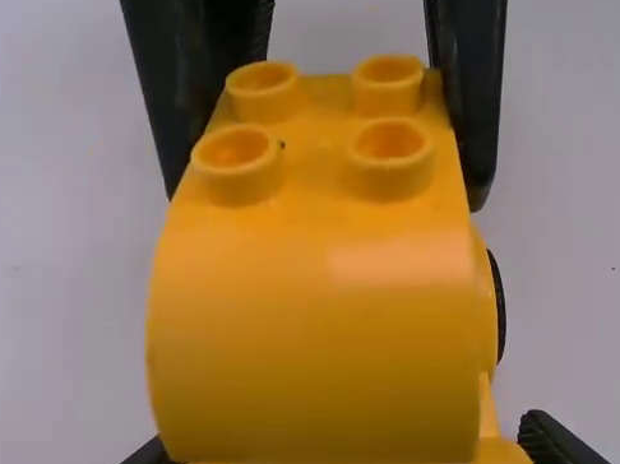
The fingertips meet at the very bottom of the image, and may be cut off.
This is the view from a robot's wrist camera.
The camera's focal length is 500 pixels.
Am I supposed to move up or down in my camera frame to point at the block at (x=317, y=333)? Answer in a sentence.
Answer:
Camera frame says up.
